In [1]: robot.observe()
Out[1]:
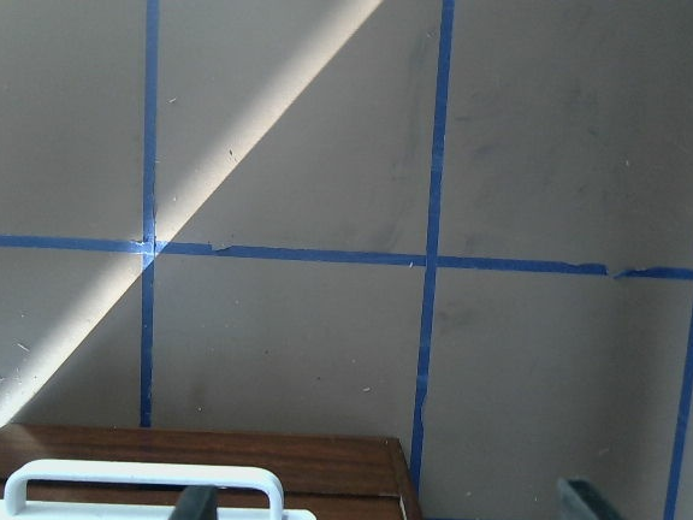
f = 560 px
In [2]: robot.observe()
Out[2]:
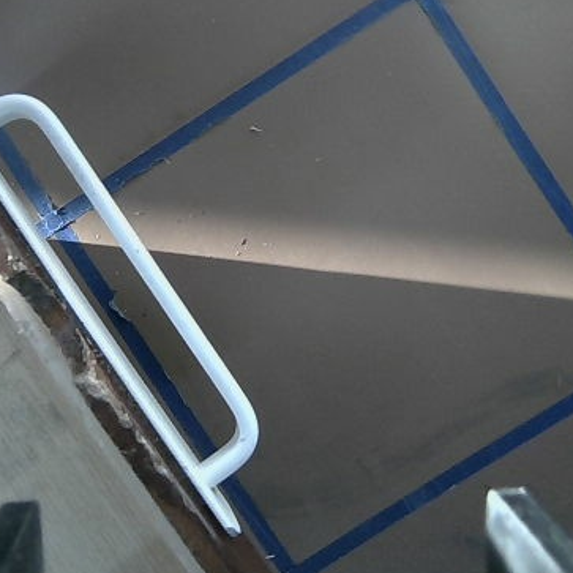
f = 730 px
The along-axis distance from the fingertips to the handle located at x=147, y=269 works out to 11cm.
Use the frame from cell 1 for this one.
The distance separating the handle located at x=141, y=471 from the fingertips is 22cm.
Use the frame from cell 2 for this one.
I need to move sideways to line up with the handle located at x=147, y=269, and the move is 3cm left.
